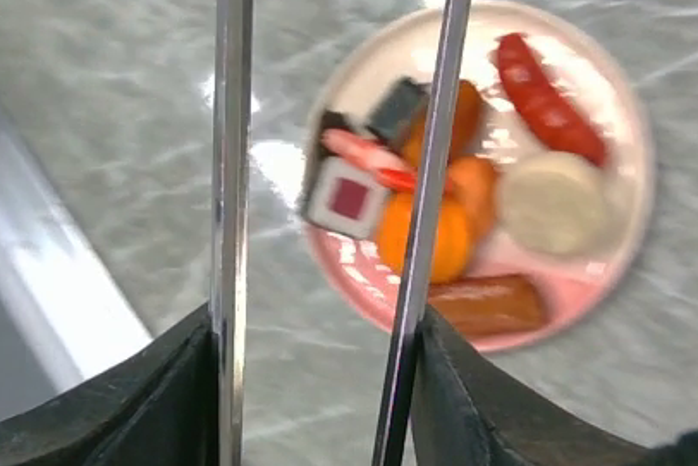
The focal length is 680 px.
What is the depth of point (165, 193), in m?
0.497
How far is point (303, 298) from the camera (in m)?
0.454
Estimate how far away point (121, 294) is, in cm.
50.9
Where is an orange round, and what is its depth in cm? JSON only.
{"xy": [453, 253], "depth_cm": 38.3}
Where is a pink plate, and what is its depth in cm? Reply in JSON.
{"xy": [575, 286], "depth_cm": 38.0}
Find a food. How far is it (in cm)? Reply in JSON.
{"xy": [556, 122], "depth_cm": 36.5}
